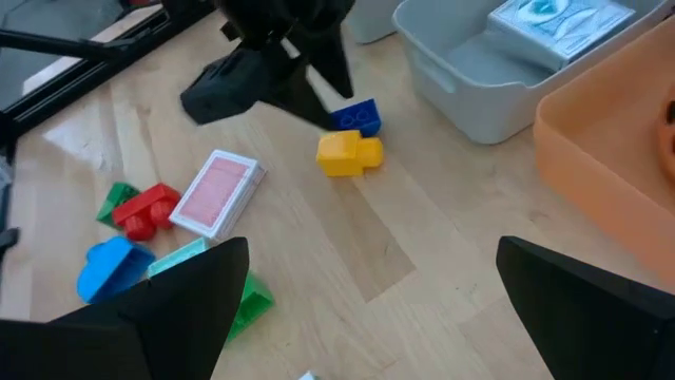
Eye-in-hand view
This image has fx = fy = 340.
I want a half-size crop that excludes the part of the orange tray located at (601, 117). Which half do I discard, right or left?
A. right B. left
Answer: A.
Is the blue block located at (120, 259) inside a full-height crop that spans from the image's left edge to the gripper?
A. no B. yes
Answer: B.
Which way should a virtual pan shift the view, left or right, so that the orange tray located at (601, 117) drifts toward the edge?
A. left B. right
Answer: A.
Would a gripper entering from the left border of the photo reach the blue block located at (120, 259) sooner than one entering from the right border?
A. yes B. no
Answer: A.
